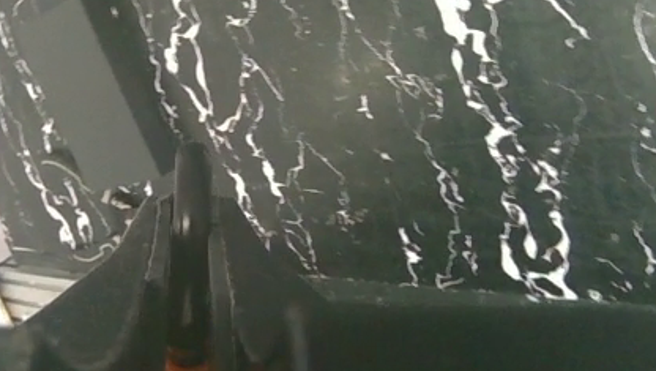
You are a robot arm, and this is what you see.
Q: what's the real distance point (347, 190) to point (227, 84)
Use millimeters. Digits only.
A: 114
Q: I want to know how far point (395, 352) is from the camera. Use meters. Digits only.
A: 0.035
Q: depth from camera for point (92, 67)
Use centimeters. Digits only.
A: 51.7
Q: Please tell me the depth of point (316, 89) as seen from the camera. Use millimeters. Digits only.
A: 457
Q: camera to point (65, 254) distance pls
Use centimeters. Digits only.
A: 70.9
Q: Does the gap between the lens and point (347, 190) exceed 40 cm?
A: yes
